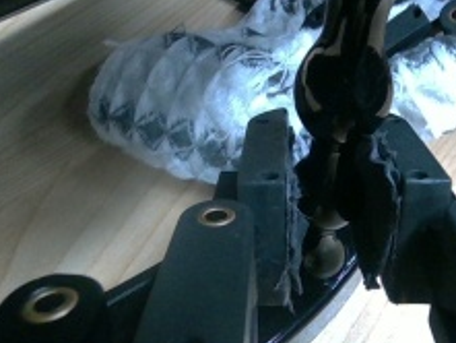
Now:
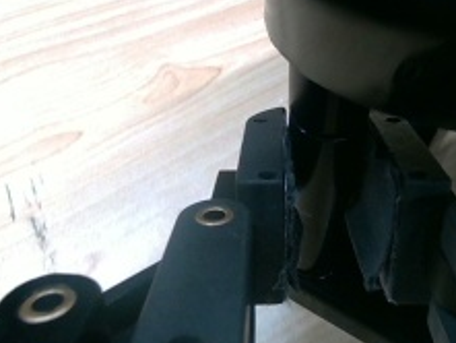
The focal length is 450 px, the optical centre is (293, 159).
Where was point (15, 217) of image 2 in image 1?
out of view
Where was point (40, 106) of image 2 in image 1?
out of view
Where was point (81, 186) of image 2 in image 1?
out of view
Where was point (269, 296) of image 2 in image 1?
on the gripper
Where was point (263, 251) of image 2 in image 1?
on the gripper
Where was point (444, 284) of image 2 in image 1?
on the gripper
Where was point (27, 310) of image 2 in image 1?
on the gripper
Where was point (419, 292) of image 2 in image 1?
on the gripper
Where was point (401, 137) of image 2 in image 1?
on the gripper
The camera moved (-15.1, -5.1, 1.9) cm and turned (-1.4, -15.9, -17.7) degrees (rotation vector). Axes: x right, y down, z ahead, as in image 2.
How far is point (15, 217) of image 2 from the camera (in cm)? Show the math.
In image 1: out of view, so can't triangulate
Estimated depth ≈ 16.1 cm
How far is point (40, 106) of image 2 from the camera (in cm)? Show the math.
In image 1: out of view, so can't triangulate
Estimated depth ≈ 19.4 cm
